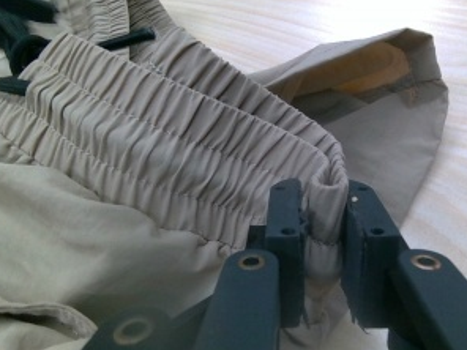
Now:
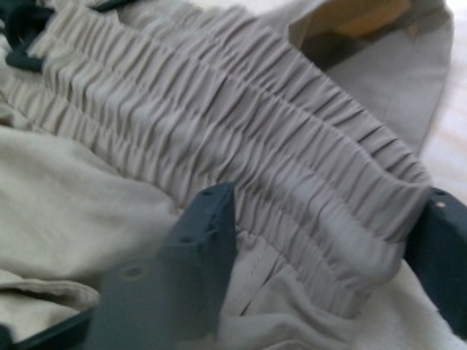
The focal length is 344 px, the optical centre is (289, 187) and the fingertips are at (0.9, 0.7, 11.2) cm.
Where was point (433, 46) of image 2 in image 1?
[427, 116]
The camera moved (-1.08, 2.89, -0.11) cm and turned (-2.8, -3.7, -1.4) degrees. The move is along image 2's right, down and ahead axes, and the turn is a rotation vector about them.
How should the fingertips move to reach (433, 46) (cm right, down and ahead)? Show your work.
In image 1: (427, 116)
Lens distortion: small
Corrected for the turn = (427, 116) rotated by (2.8, 3.7, 1.4) degrees = (457, 100)
Disparity in y = 100 − 46 = 54 px
Pixels from centre = 100 − 187 = -87 px
Depth = (focal length × move down − pixels from centre × move ahead) ÷ disparity = (344 × 2.89 − (-87) × (-0.11)) ÷ 54 = (994.16 − 9.57) ÷ 54 = 984.59 ÷ 54 = 18.2 cm
Right of the camera = (x − centre x) × depth ÷ focal length = (433 − 289) × 18.2 ÷ 344 = 7.6 cm
Down from the camera = (y − centre y) × depth ÷ focal length = (46 − 187) × 18.2 ÷ 344 = -7.5 cm
Offset = (right, down, depth) − fingertips = (7.6, -7.5, 18.2) − (0.9, 0.7, 11.2) = (6.7, -8.2, 7.0) cm
Between the fingers? no
